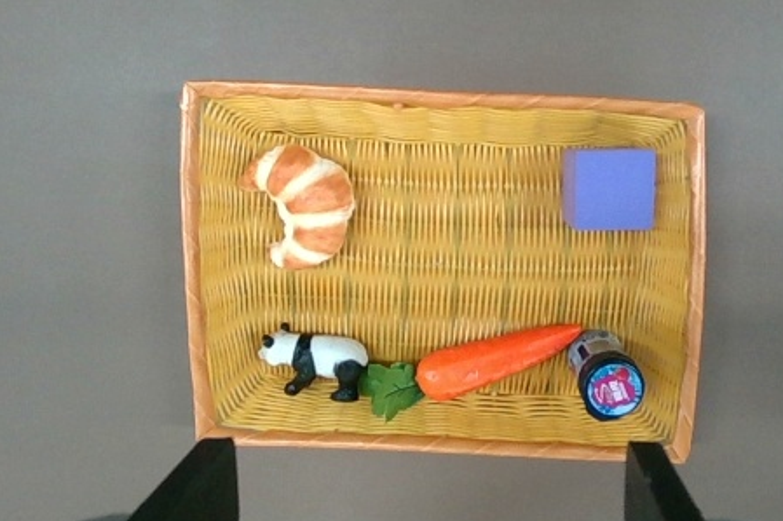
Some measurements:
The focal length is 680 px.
What's the actual width across the basket? In centimeters, please. Just the number.
27.9
